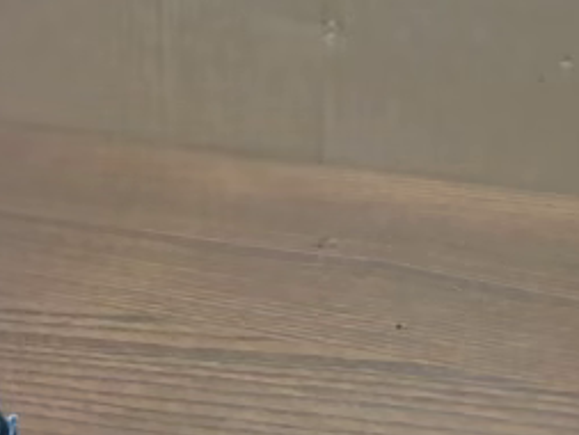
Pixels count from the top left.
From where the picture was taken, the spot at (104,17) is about 67.0 centimeters away.
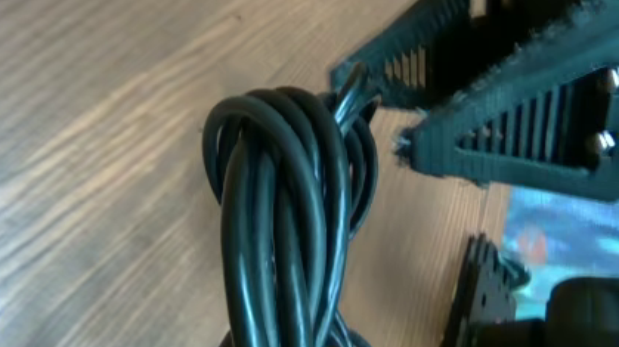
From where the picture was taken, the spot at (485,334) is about 43.7 centimeters away.
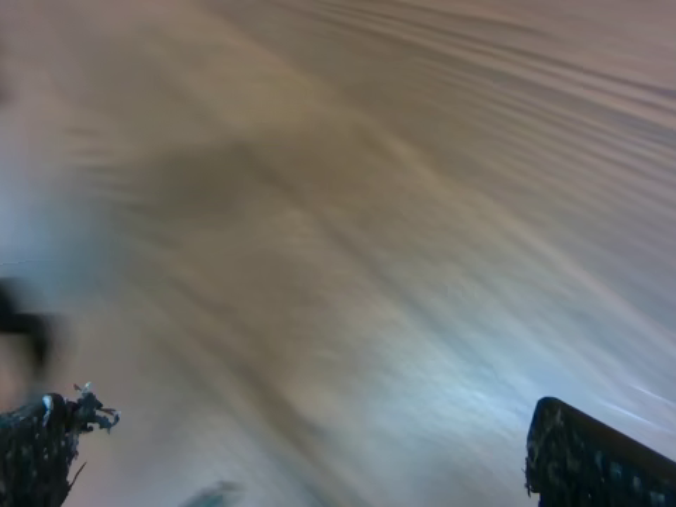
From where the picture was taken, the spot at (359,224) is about 29.6 centimeters away.
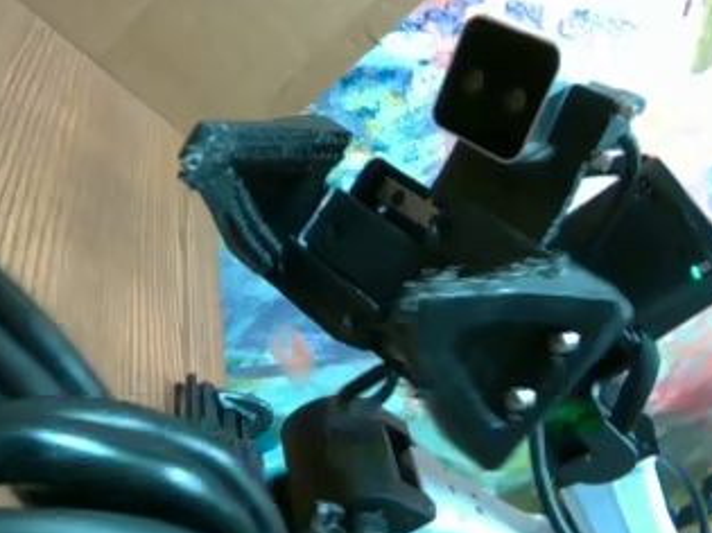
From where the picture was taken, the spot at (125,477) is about 6.2 centimeters away.
